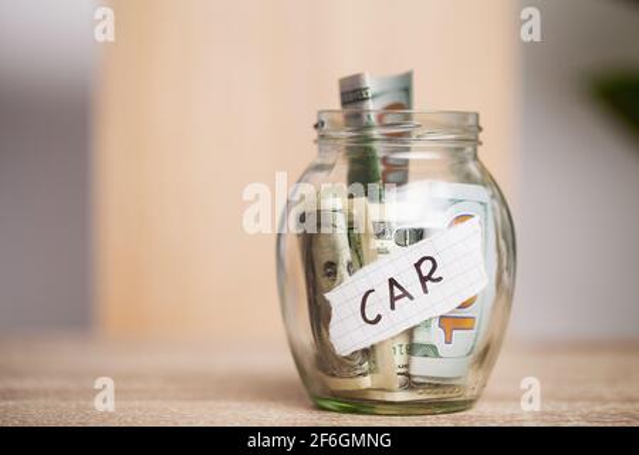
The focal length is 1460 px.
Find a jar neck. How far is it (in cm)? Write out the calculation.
Location: (396, 151)
Opposite edges: (318, 150), (476, 152)
Apparent size = √((476 - 318)² + (152 - 150)²) = 158 px
Actual size ≈ 7.8 cm
Distance = focal length · actual size / apparent size = 1460 · 7.8 / 158 = 72.1 cm
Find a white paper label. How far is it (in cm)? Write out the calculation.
Location: (408, 287)
Opposite edges: (330, 333), (480, 246)
Apparent size = √((480 - 330)² + (333 - 246)²) = 173 px
Actual size ≈ 8.1 cm
Distance = focal length · actual size / apparent size = 1460 · 8.1 / 173 = 68.4 cm
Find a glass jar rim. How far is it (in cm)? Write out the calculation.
Location: (399, 127)
Opposite edges: (315, 124), (480, 128)
Apparent size = √((480 - 315)² + (128 - 124)²) = 165 px
Actual size ≈ 8.0 cm
Distance = focal length · actual size / apparent size = 1460 · 8.0 / 165 = 70.8 cm
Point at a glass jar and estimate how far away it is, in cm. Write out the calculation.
Location: (396, 216)
Opposite edges: (391, 111), (396, 413)
Apparent size = √((396 - 391)² + (413 - 111)²) = 302 px
Actual size ≈ 14.5 cm
Distance = focal length · actual size / apparent size = 1460 · 14.5 / 302 = 70.1 cm
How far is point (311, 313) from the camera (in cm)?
70.7
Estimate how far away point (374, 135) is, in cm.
70.8
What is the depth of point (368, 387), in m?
0.691
